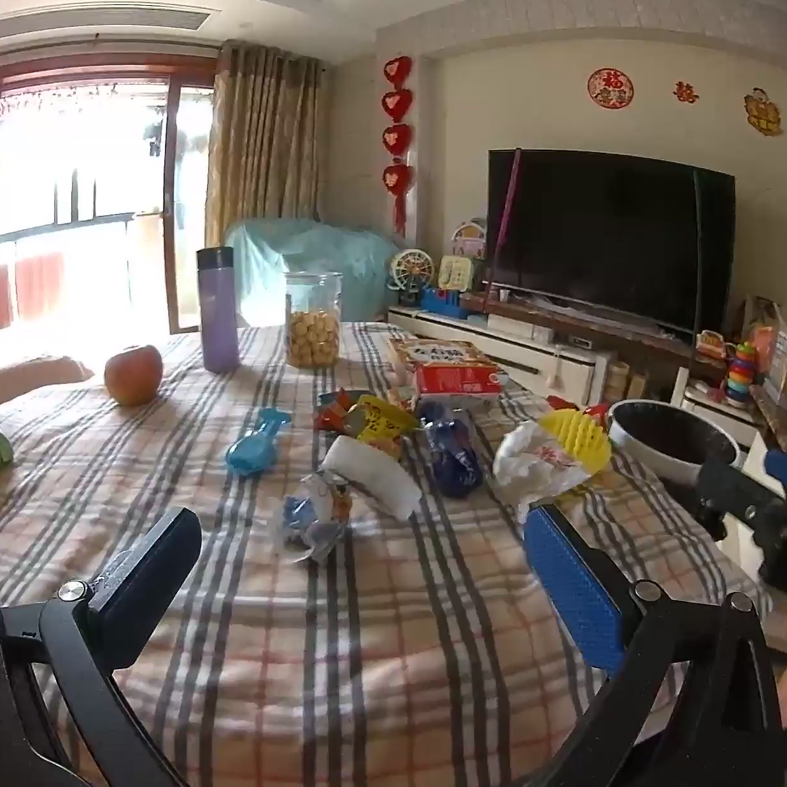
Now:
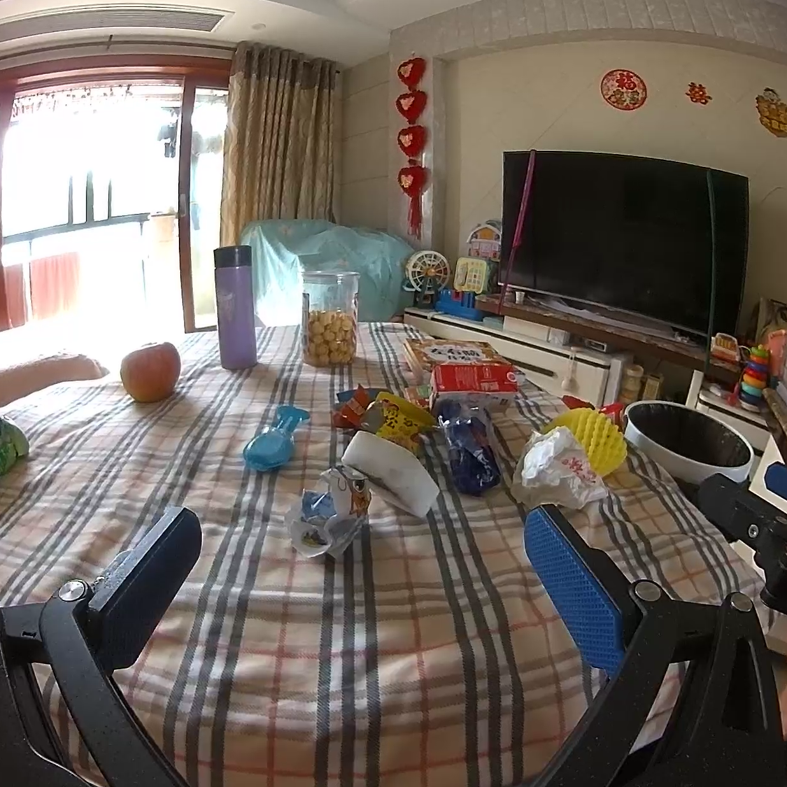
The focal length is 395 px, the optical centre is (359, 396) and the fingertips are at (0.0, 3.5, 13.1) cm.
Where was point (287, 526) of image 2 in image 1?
[270, 531]
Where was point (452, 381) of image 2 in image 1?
[434, 382]
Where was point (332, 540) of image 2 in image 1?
[314, 544]
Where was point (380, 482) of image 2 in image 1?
[361, 486]
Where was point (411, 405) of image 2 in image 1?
[393, 407]
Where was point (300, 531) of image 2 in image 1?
[283, 536]
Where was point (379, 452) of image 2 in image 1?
[359, 456]
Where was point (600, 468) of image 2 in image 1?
[585, 469]
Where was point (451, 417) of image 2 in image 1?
[433, 419]
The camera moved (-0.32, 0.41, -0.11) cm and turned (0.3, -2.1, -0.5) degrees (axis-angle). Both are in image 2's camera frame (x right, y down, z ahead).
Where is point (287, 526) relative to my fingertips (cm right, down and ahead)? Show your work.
Match in image 1: (270, 531)
Lens distortion: small
With the camera's turn undone = (270, 531) rotated by (-0.3, 2.1, 0.5) degrees = (284, 532)
Parallax in y = 532 - 526 = 6 px, too small to triangulate
Depth by eye: about 25.5 cm
Right of the camera: about -4.9 cm
Down from the camera: about 8.9 cm
Offset = (right, down, depth) - fingertips = (-4.9, 8.9, 25.5) - (0.0, 3.5, 13.1) = (-4.9, 5.4, 12.4) cm
Would closing now pinch that exact spot? no
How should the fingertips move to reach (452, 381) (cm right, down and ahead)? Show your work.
Match in image 1: (434, 382)
Lens distortion: small
With the camera's turn undone = (434, 382) rotated by (-0.3, 2.1, 0.5) degrees = (449, 385)
Parallax in y = 385 - 381 = 4 px, too small to triangulate
Depth by eye: about 36.7 cm
Right of the camera: about 8.8 cm
Down from the camera: about -1.5 cm
Offset = (right, down, depth) - fingertips = (8.8, -1.5, 36.7) - (0.0, 3.5, 13.1) = (8.8, -5.0, 23.6) cm
Would closing now pinch that exact spot? no
